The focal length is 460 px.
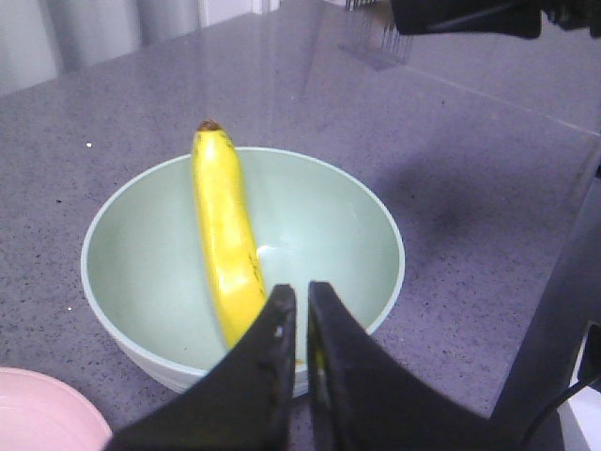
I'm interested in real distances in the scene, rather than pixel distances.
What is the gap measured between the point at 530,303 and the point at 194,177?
305 millimetres

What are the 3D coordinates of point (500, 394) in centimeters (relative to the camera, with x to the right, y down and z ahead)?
(14.6, 13.7, 34.2)

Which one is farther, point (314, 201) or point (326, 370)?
point (314, 201)

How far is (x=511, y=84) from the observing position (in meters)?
0.761

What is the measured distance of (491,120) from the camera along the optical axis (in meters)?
0.658

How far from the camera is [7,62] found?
1.953ft

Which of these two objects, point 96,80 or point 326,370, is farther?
point 96,80

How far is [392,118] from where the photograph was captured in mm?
633

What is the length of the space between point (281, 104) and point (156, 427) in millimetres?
592

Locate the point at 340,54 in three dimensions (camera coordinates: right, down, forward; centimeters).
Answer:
(6.5, -25.3, 77.3)

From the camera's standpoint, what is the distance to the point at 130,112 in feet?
1.841

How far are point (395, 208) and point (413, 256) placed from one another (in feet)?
0.231

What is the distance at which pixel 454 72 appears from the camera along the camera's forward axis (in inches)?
30.33

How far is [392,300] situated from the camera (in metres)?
0.263

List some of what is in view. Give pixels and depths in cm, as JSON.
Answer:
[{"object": "bowl", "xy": [141, 255], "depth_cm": 33.1}]

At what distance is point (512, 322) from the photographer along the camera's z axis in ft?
1.276

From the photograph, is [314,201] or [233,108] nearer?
[314,201]
